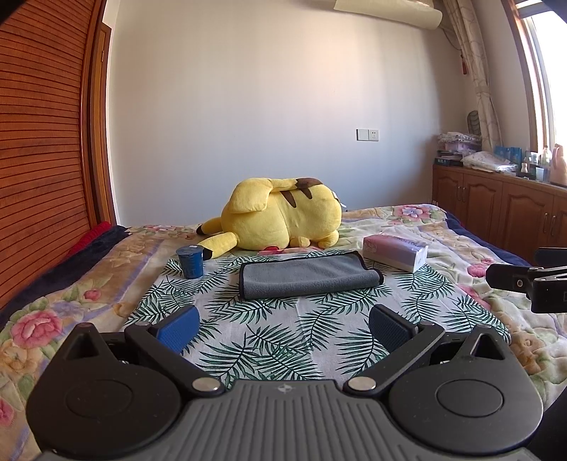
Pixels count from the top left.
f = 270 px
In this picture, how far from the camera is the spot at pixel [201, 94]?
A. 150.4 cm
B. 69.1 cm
A
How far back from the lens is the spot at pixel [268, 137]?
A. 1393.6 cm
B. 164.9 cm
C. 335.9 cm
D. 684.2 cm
B
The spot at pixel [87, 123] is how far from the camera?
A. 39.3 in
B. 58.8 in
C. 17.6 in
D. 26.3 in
D
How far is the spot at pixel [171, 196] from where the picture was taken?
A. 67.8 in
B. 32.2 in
A
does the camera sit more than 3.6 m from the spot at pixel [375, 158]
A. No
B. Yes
A
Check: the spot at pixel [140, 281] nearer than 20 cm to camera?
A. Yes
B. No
B
